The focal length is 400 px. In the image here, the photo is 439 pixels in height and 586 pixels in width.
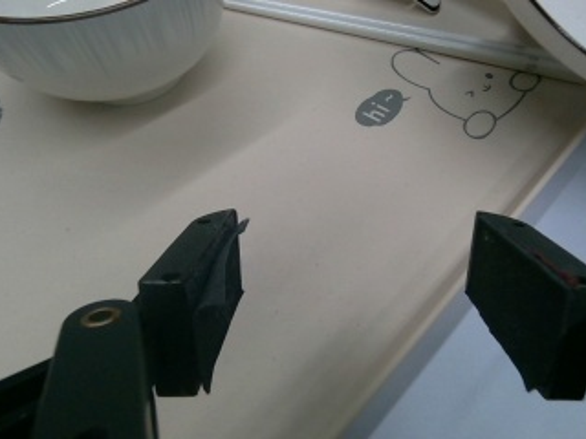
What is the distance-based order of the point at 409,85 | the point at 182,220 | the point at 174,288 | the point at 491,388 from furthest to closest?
the point at 409,85 → the point at 182,220 → the point at 491,388 → the point at 174,288

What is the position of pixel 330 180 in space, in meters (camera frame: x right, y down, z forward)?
(0.017, -0.018, 0.181)

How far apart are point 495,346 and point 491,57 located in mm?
162

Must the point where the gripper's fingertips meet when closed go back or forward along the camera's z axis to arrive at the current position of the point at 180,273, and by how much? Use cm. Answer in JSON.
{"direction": "back", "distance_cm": 4.2}

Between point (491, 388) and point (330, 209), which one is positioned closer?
point (491, 388)

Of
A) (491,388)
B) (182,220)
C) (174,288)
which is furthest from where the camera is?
(182,220)

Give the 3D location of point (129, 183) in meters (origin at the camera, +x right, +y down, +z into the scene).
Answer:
(-0.073, -0.016, 0.182)

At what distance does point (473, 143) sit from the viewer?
0.19m

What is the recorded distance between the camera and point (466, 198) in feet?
0.57

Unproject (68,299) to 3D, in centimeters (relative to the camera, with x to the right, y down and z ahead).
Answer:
(-8.5, 3.0, 15.6)

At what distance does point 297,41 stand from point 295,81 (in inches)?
1.33

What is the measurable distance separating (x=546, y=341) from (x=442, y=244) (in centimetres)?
9.4

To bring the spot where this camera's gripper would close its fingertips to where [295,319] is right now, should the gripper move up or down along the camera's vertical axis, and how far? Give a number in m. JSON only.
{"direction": "down", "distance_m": 0.030}

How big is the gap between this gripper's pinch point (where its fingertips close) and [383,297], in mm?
49

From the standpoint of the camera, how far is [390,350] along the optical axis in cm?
14.2

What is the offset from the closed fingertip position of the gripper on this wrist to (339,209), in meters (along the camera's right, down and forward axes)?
(0.004, -0.012, 0.060)

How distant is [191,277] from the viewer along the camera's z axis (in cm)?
7.1

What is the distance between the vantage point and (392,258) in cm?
16.0

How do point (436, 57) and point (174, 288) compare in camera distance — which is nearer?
point (174, 288)

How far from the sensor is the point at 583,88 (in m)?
0.21

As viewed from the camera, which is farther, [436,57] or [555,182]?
[436,57]

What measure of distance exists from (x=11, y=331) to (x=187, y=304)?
11.9 cm

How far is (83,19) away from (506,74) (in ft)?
0.67

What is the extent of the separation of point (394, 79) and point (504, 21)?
8.9 centimetres

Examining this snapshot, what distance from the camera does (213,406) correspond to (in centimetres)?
13.5

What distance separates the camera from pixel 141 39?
0.15 meters

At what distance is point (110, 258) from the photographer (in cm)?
16.4
